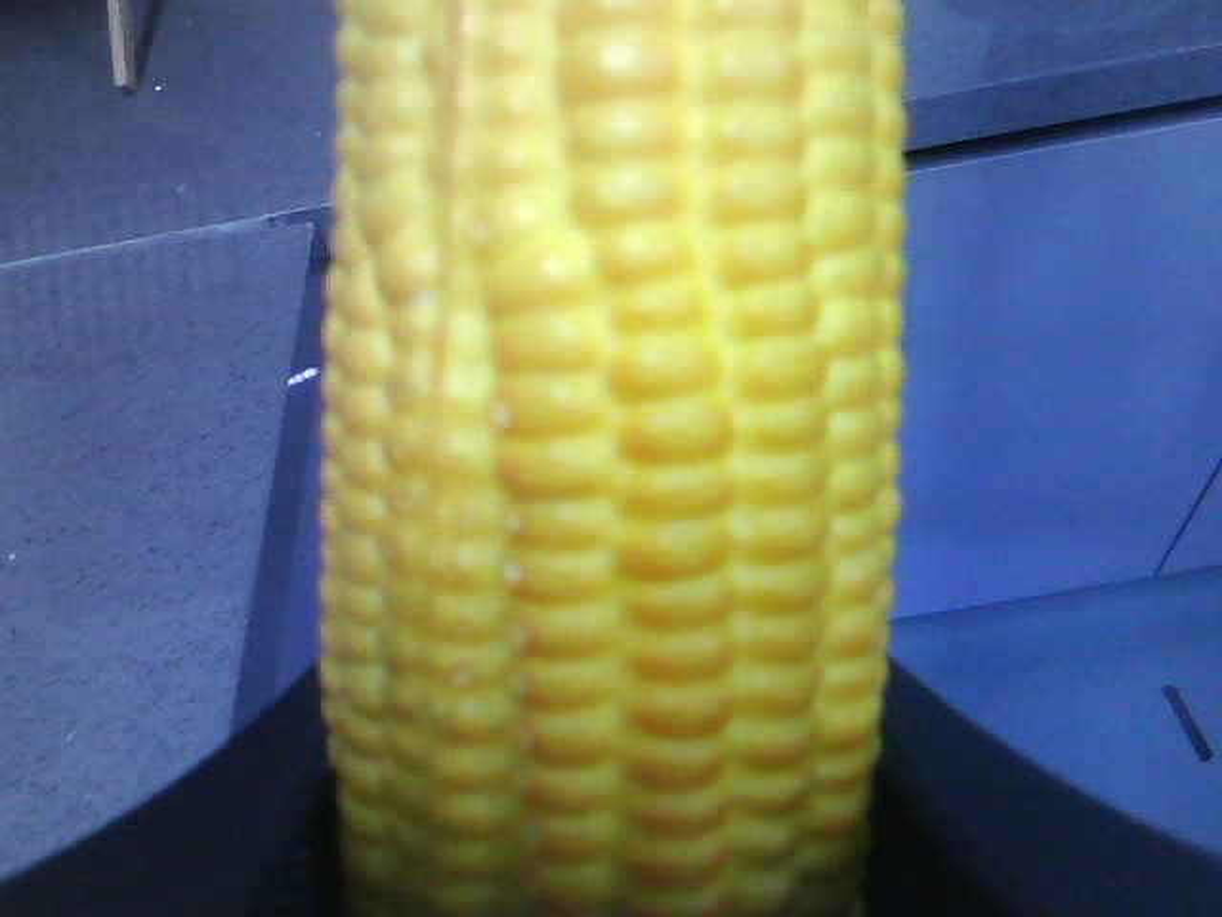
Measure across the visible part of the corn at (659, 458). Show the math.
True span ≈ 5.0 cm
Opposite edges: (326, 455), (899, 461)
Apparent span = sqrt((899 - 326)^2 + (461 - 455)^2) = 573 px
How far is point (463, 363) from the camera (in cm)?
7.2
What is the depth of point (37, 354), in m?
0.555
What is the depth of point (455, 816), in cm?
7.7
